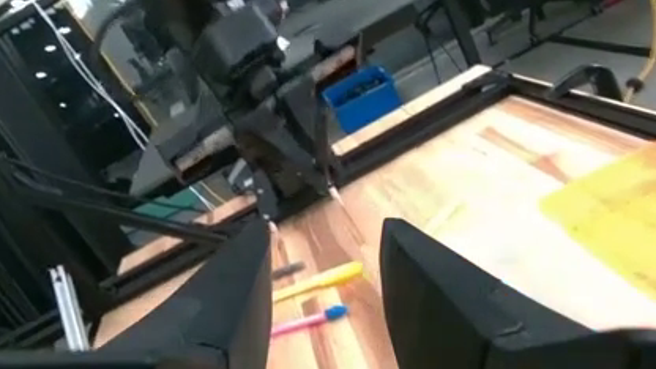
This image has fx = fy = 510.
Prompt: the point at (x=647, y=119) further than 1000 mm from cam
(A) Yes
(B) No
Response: B

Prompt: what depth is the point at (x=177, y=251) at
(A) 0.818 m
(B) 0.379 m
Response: A

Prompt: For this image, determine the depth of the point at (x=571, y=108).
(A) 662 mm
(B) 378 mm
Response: A

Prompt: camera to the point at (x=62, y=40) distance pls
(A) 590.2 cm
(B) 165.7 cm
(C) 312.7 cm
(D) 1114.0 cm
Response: C

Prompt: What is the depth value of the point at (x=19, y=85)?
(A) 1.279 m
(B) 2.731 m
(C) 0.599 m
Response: B

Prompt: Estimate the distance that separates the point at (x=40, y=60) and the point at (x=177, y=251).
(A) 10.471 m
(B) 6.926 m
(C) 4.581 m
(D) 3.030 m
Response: D

